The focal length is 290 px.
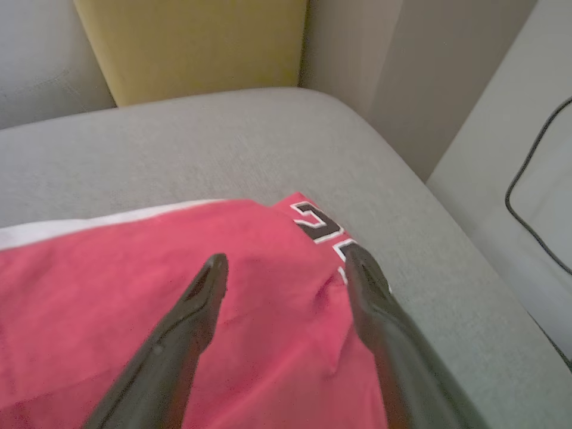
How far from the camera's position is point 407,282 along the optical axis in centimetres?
21.7

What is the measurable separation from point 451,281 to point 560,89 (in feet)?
1.21

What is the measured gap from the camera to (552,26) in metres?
0.40

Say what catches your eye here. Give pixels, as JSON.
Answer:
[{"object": "red cloth", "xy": [137, 298]}, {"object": "cable", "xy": [534, 149]}]

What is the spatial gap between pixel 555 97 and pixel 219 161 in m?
0.46

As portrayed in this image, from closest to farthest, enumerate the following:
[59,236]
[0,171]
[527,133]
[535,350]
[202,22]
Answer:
[535,350] → [59,236] → [0,171] → [202,22] → [527,133]

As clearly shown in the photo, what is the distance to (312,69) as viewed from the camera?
0.52m

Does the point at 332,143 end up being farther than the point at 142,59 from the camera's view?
No

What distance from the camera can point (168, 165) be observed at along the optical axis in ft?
0.93

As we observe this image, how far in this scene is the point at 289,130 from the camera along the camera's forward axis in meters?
0.33

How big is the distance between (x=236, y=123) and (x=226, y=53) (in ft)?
0.52

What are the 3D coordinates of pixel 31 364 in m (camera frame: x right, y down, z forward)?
(-0.143, 0.084, 0.151)

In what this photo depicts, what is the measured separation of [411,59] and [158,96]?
353mm

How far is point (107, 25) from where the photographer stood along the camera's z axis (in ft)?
1.20

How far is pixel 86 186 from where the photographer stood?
0.26 meters

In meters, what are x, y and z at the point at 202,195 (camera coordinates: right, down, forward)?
(-0.074, -0.016, 0.259)

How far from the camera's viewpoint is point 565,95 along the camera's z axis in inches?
15.26

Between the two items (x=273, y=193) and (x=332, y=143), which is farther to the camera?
(x=332, y=143)
